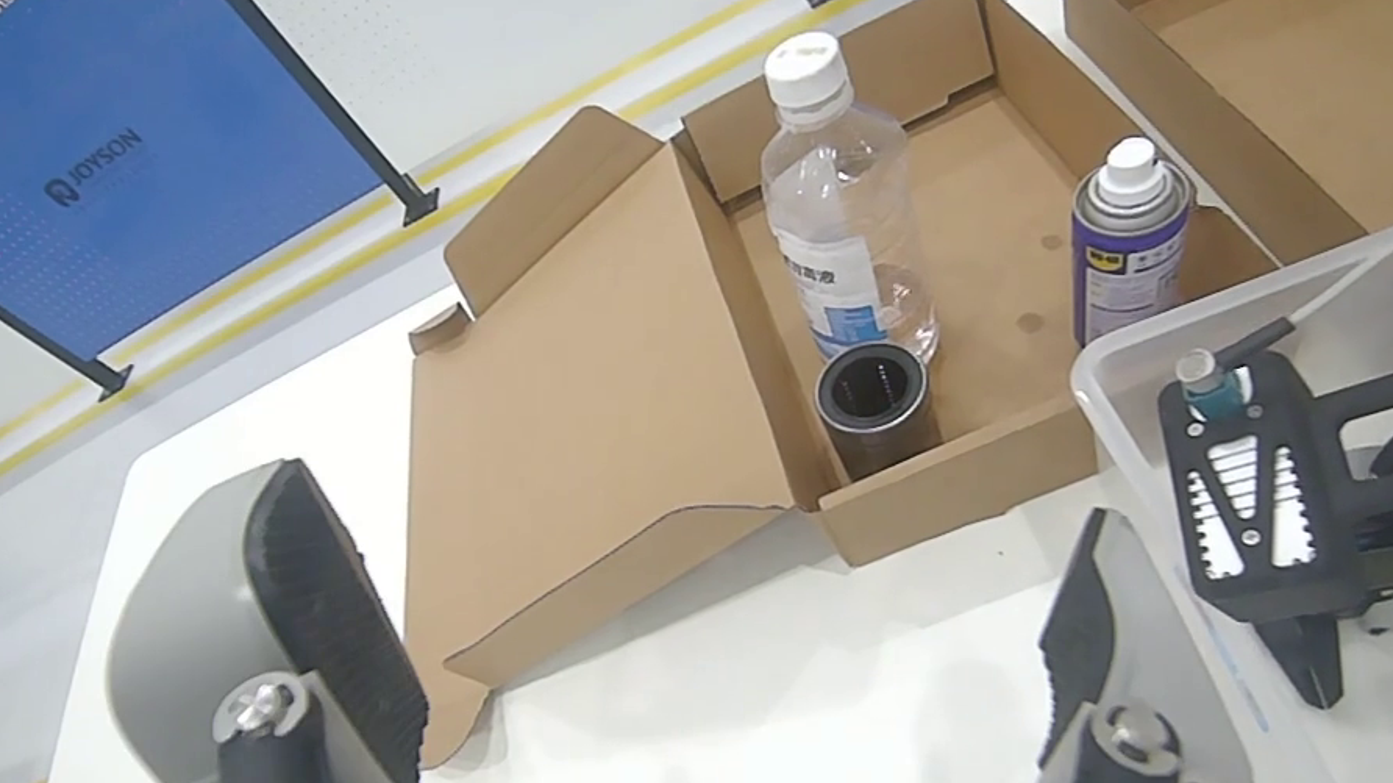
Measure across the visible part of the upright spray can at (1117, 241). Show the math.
Real size ≈ 4.4 cm
Edges: (1072, 242), (1186, 240)
Apparent size = √((1186 - 1072)² + (242 - 240)²) = 114 px
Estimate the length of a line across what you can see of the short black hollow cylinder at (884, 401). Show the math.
Real size ≈ 4.9 cm
Edges: (823, 427), (930, 383)
Apparent size = √((930 - 823)² + (427 - 383)²) = 116 px
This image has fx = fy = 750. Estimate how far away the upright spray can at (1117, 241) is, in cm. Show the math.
Distance = focal length · real size / apparent size = 750 · 4.4 / 114 = 28.9 cm
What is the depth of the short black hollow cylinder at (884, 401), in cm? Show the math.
Distance = focal length · real size / apparent size = 750 · 4.9 / 116 = 31.7 cm
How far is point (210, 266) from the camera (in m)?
2.650
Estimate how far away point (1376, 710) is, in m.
0.261
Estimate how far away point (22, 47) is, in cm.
196.2
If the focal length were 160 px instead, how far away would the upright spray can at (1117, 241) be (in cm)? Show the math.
Distance = focal length · real size / apparent size = 160 · 4.4 / 114 = 6.2 cm
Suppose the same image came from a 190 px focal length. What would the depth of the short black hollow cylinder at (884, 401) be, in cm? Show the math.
Distance = focal length · real size / apparent size = 190 · 4.9 / 116 = 8.0 cm
